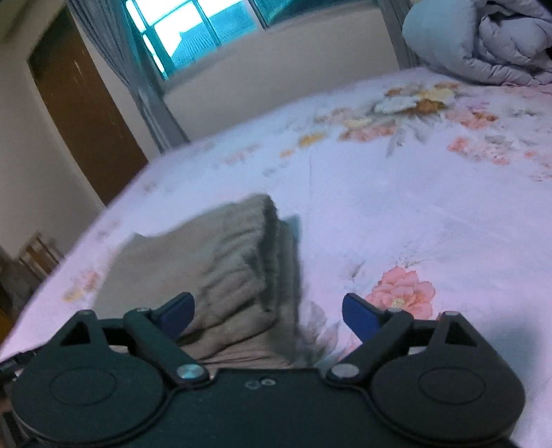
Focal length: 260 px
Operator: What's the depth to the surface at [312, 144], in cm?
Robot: Approximately 54.3 centimetres
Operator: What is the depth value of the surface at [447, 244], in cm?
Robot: Approximately 20.9 centimetres
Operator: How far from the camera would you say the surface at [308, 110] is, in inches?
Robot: Approximately 32.4 inches
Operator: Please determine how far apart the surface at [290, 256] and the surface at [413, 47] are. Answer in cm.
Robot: Approximately 108.8 centimetres
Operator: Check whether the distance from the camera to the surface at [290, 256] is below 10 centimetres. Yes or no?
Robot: No
